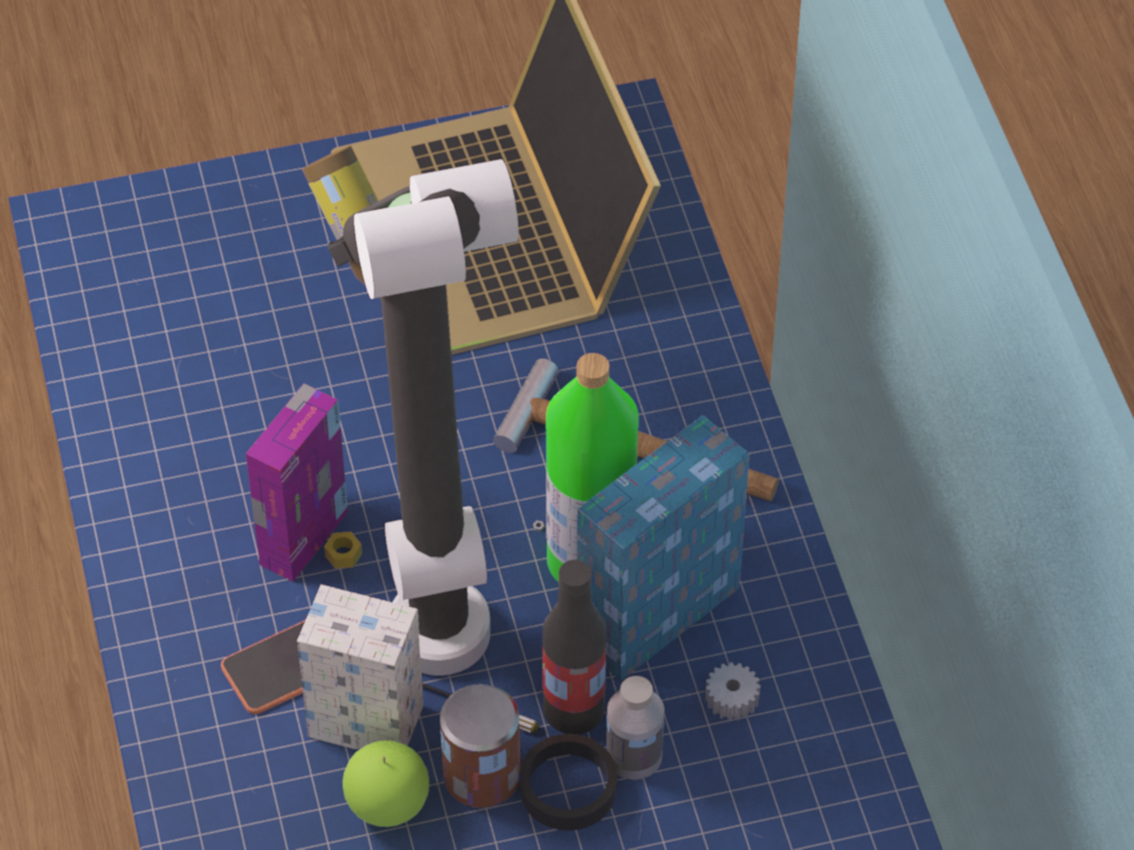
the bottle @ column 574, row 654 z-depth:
312 cm
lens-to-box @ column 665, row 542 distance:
314 cm
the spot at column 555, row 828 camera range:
316 cm
